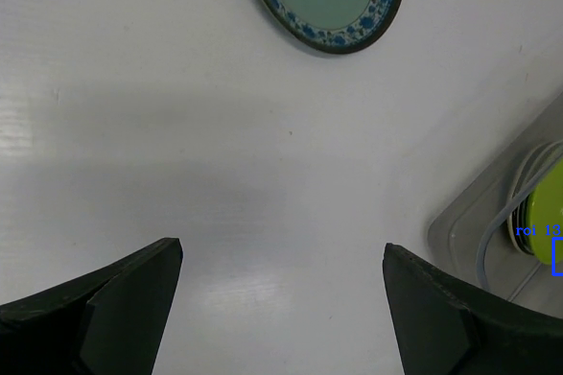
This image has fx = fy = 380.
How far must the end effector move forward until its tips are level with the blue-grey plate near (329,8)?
229 millimetres
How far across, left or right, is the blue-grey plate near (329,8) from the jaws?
right by 32 millimetres
